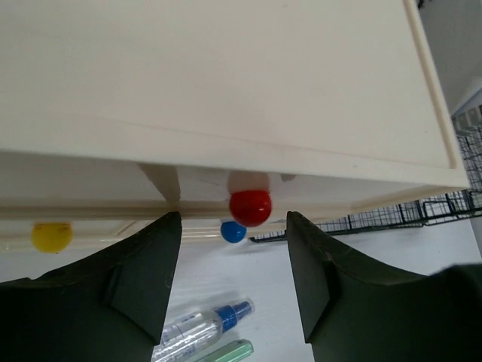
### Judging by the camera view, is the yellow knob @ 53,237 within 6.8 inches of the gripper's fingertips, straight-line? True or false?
true

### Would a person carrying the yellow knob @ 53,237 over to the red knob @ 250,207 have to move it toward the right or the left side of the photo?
right

